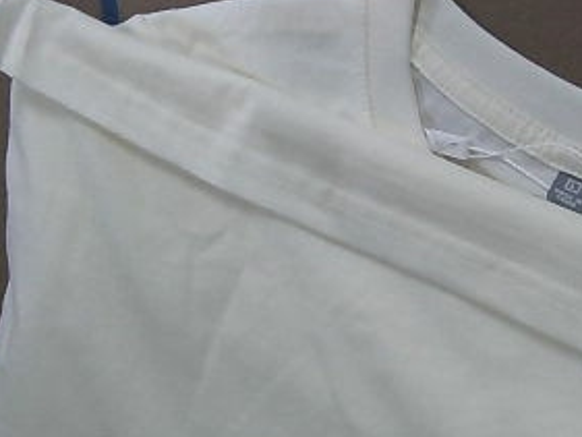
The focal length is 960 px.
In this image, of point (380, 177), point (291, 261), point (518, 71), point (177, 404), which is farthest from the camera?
point (177, 404)

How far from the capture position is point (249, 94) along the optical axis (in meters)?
0.386

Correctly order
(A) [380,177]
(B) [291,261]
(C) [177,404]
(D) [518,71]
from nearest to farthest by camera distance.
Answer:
(D) [518,71] < (A) [380,177] < (B) [291,261] < (C) [177,404]

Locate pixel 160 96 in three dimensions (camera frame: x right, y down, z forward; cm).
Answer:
(-5.4, -5.1, 40.4)

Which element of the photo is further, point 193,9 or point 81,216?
point 81,216

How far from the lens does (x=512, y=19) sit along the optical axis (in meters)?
0.333

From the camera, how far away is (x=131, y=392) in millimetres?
424

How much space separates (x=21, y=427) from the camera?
453 millimetres

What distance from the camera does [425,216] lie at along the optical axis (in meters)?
0.351

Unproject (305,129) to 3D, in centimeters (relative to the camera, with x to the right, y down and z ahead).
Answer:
(0.6, -3.5, 37.6)

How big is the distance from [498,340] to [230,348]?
11.5 centimetres

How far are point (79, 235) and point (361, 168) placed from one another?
142 mm

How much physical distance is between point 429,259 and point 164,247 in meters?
0.122

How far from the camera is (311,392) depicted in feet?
1.252

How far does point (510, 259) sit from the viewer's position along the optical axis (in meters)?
0.336

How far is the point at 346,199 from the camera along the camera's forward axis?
36.8 centimetres

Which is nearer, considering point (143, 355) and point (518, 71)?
point (518, 71)

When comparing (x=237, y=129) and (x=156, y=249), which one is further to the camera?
(x=156, y=249)

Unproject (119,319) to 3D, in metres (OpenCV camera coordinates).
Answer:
(-0.074, 0.044, 0.427)

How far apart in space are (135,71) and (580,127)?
18.7cm

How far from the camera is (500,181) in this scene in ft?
1.110

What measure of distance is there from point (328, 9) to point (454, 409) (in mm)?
159

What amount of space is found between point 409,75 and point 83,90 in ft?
0.479
